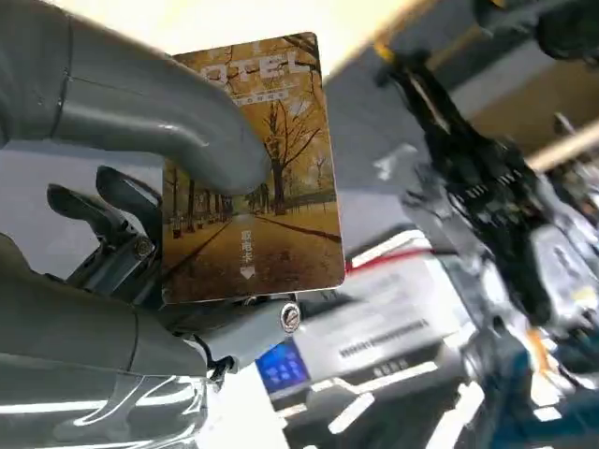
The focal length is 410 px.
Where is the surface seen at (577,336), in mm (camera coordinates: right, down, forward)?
(1203, 488, 1864)

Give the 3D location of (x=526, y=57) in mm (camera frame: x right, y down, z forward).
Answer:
(1453, -1077, 2739)

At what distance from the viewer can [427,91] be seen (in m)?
2.163

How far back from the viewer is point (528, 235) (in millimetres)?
1816

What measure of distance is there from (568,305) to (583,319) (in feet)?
0.470

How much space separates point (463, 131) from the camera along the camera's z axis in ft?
6.814

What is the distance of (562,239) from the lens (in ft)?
5.950

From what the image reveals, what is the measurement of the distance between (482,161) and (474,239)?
1.450 ft

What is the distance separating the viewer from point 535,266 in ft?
5.772

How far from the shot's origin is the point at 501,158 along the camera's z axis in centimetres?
202.9

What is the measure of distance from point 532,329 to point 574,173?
3081mm

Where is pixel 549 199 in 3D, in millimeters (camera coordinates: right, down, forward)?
(1159, -115, 1987)

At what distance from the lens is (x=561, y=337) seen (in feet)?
5.861

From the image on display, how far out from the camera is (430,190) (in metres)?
1.910

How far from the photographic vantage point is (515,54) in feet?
9.052
